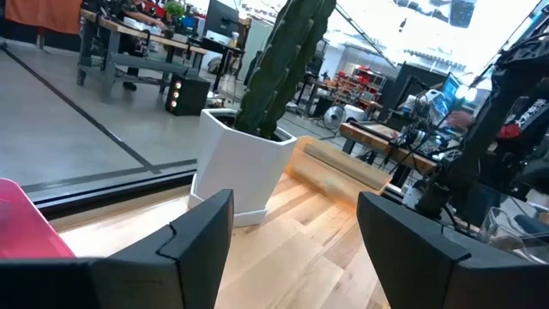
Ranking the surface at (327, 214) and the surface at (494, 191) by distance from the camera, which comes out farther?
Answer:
surface at (494, 191)
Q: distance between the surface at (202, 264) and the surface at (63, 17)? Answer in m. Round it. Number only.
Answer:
4.1
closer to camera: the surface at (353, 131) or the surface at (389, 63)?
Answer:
surface at (353, 131)
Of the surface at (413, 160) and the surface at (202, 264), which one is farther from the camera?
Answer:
surface at (413, 160)
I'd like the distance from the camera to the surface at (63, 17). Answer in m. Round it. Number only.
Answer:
3.0
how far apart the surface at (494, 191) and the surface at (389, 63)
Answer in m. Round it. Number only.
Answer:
3.9
